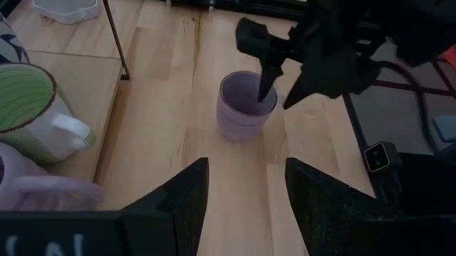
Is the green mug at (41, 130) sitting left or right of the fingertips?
Left.
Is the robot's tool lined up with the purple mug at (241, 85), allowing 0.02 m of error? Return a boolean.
True
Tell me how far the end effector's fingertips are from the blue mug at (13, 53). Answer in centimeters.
36.3 cm.
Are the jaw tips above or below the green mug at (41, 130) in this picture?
Below.
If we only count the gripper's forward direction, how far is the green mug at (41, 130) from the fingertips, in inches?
4.6 in.
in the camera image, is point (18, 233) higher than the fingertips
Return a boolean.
False.
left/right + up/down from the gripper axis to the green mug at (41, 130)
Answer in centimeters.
Left: 19.8 cm and down: 2.2 cm.
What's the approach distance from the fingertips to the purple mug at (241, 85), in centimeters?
28.1 cm.
